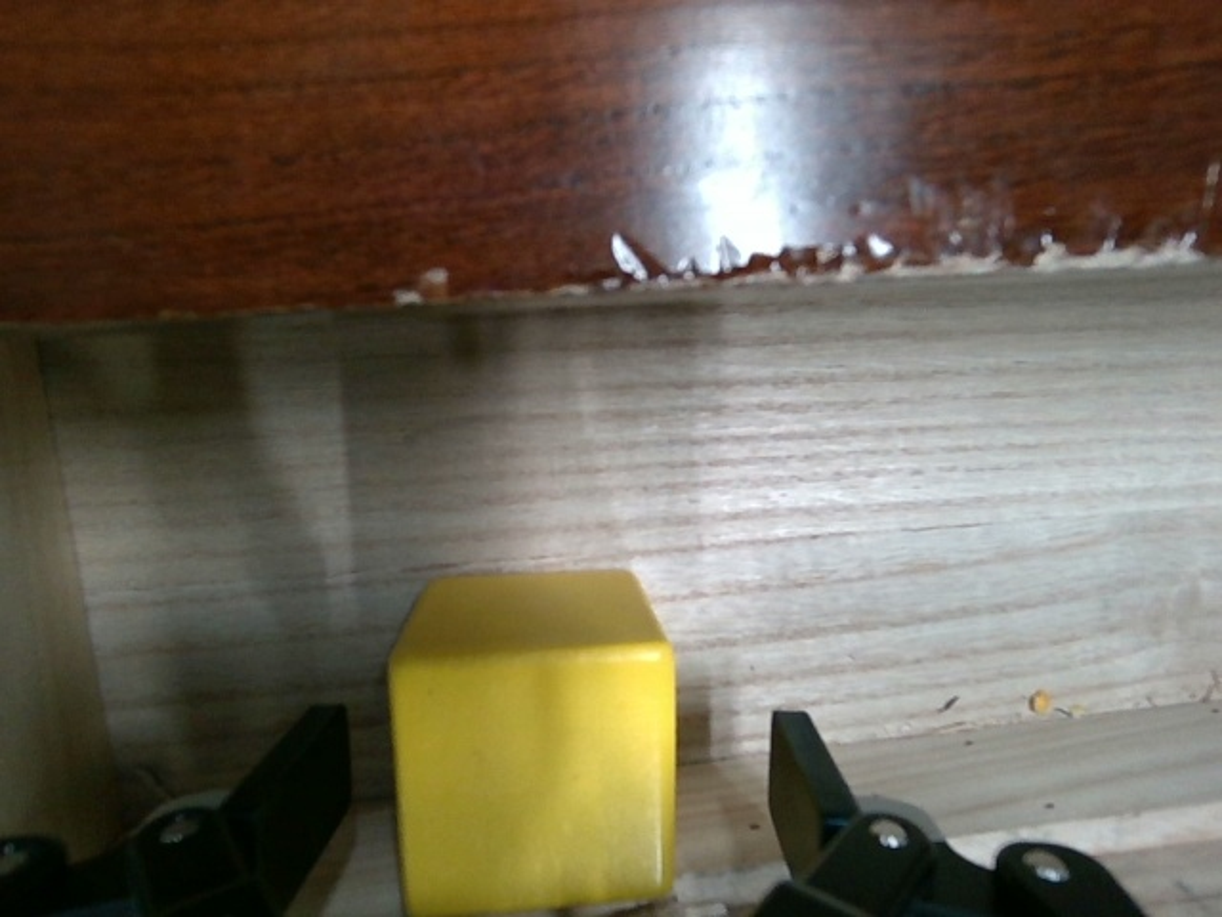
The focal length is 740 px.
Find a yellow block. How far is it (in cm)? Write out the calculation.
Location: (531, 679)
Opposite edges: (395, 750), (675, 732)
Size in pixels = √((675 − 395)² + (750 − 732)²) = 281 px
Actual size ≈ 4.8 cm
Depth = focal length × actual size / size in pixels = 740 × 4.8 / 281 = 12.6 cm
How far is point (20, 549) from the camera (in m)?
0.143
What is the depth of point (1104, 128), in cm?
8.5
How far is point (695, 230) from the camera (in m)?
0.081
